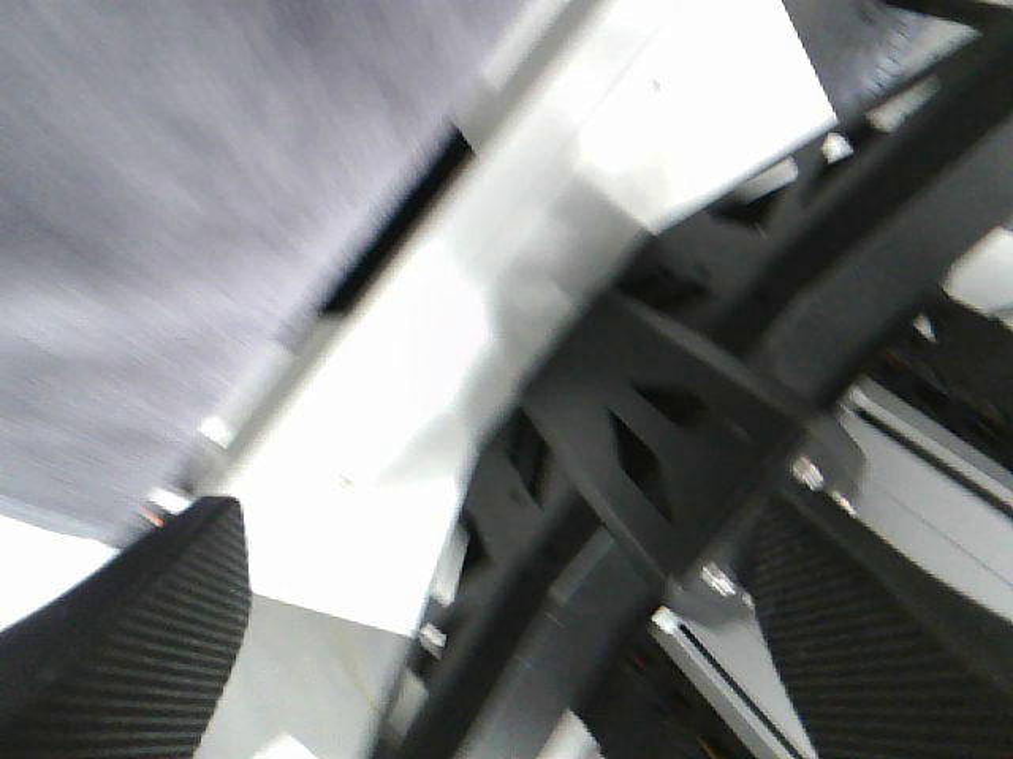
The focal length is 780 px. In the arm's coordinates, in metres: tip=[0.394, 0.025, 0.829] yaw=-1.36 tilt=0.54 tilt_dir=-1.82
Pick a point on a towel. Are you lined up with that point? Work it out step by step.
Towel: at (160, 237)
Spot straight below the gripper: (299, 258)
Gap right in the image ≈ -0.031 m
Gap up in the image ≈ 0.014 m
Image right, in the arm's axes = (cos(yaw), sin(yaw)) = (cos(-1.36), sin(-1.36)) = (0.209, -0.978)
Image up, in the arm's axes = (-sin(yaw), cos(yaw)) = (0.978, 0.209)
Move = gap right * image right + gap up * image up = -0.031 * (0.209, -0.978) + 0.014 * (0.978, 0.209) = (0.007, 0.033) m
Goal = tip + move = (0.394, 0.025) + (0.007, 0.033) = (0.401, 0.058) m
Length of the move = sqrt(0.007^2 + 0.033^2) = 0.034 m
Lined up (within 0.02 m)? 0.034 >= 0.02, so no
